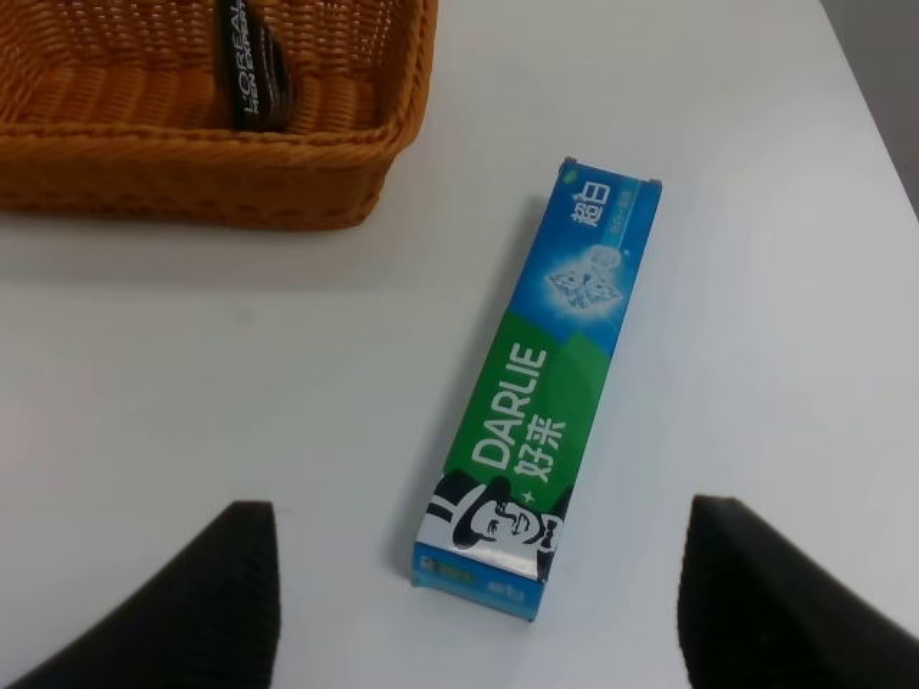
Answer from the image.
Is 90 cm more than the distance from the fingertips to the dark tube at x=250, y=65? yep
